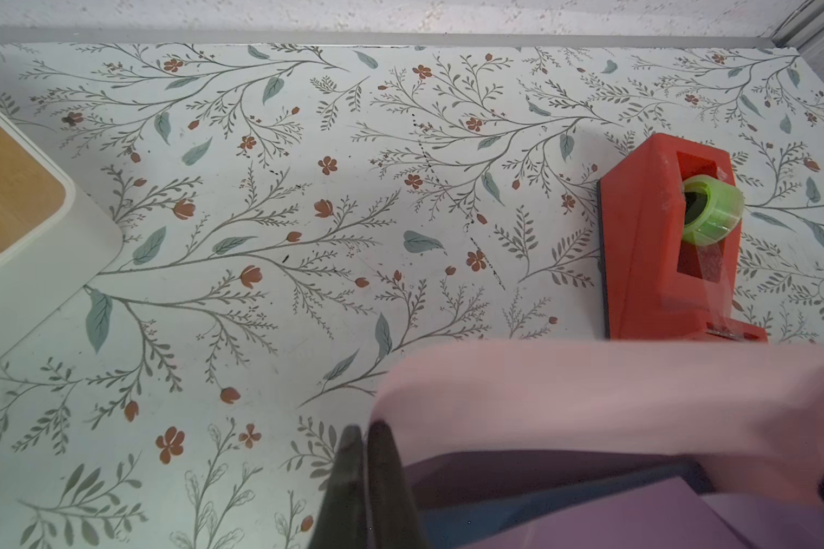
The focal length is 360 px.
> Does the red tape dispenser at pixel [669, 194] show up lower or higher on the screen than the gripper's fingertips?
The red tape dispenser at pixel [669, 194] is higher in the photo.
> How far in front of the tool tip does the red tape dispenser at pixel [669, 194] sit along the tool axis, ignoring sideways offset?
17.3 cm in the pointing direction.
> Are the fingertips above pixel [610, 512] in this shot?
Yes.
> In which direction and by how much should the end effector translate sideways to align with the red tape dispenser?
20.3 cm to the right.
